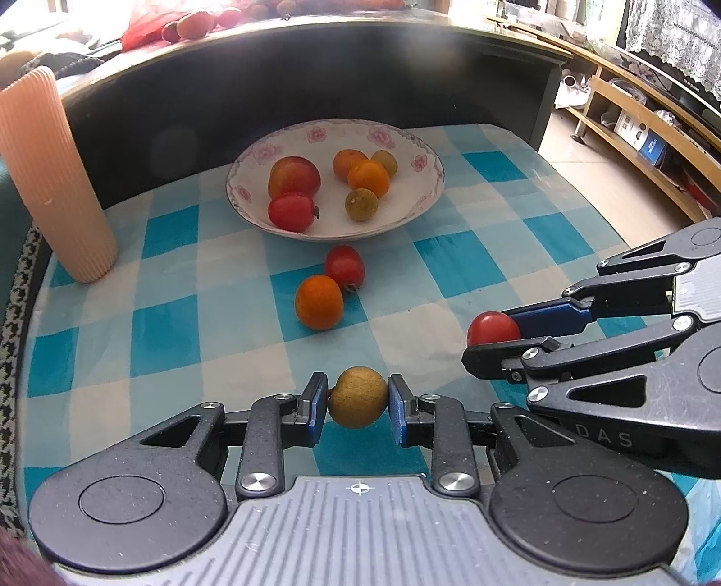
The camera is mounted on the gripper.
**Question:** What's the straight distance from the surface at (545, 419) over to the bowl at (335, 130)? In centimetres, please.
**Answer:** 32.6

**Question:** Camera distance of the checked cloth at (450, 257)? In centimetres, please.
**Answer:** 25.1

**Question:** Is it more than 15 cm from the camera to the surface at (466, 184)? True or false?
**Answer:** true

**Question:** How much farther off is the surface at (558, 127) than the surface at (253, 220)? In centimetres, please.
**Answer:** 90.6

**Question:** depth from camera for the surface at (237, 218)
In centimetres, please.
**Answer:** 27.6

**Question:** Which has the lower depth value, the bowl at (335, 130) or the surface at (545, 419)?
**Answer:** surface at (545, 419)

